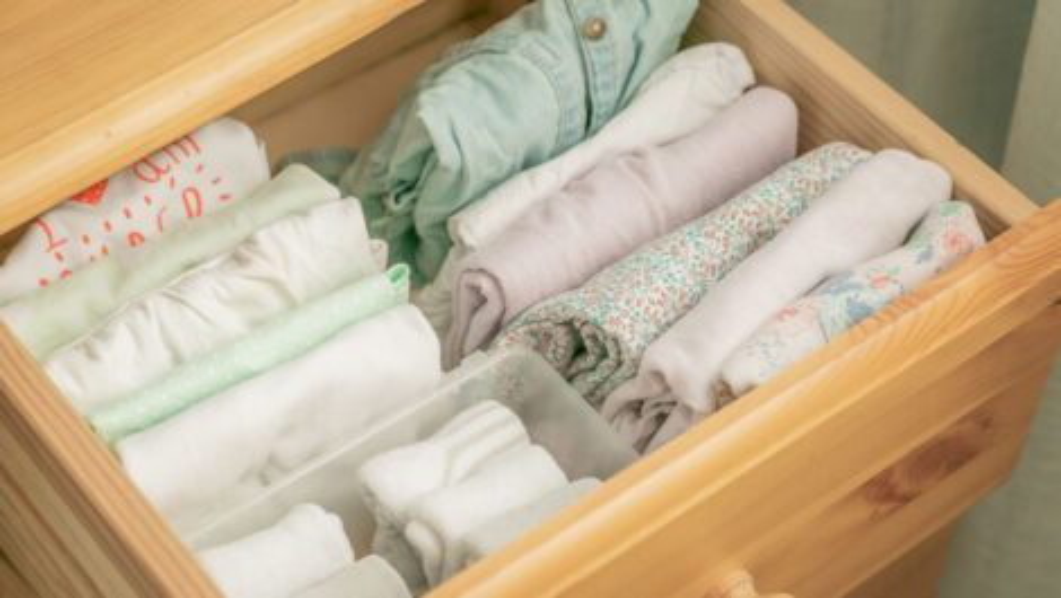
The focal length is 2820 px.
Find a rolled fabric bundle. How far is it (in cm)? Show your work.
Location: (669, 276)
Edge pixels: (547, 357), (858, 150)
Span in the image = sqrt((858 - 547)^2 + (357 - 150)^2) = 374 px
Real span ≈ 20.8 cm
Depth = focal length * real span / span in the image = 2820 * 20.8 / 374 = 156.8 cm
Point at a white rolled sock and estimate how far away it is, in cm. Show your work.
Location: (477, 506)
Edge pixels: (416, 551), (551, 456)
Span in the image = sqrt((551 - 416)^2 + (551 - 456)^2) = 165 px
Real span ≈ 8.5 cm
Depth = focal length * real span / span in the image = 2820 * 8.5 / 165 = 145.3 cm
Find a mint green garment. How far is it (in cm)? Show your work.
Location: (253, 353)
Edge pixels: (95, 429), (407, 278)
Span in the image = sqrt((407 - 95)^2 + (429 - 278)^2) = 347 px
Real span ≈ 18.7 cm
Depth = focal length * real span / span in the image = 2820 * 18.7 / 347 = 152.0 cm
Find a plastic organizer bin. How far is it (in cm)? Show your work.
Location: (416, 425)
Edge pixels: (186, 538), (583, 402)
Span in the image = sqrt((583 - 186)^2 + (538 - 402)^2) = 420 px
Real span ≈ 22.8 cm
Depth = focal length * real span / span in the image = 2820 * 22.8 / 420 = 153.1 cm
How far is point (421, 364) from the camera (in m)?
1.536
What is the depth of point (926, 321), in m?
1.455
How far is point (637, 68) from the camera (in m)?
1.689
